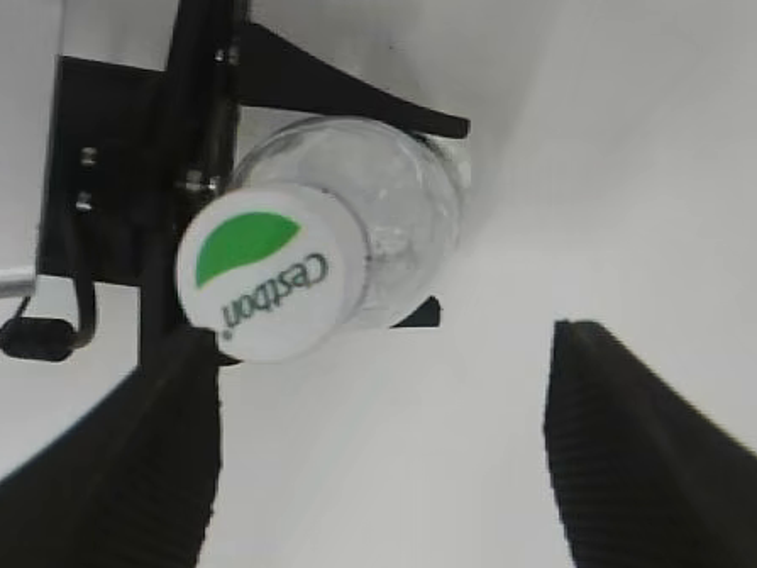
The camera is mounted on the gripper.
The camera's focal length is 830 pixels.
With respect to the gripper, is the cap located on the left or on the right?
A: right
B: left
B
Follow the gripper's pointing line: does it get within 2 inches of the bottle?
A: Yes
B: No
A
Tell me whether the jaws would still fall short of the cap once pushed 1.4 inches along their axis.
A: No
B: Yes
A
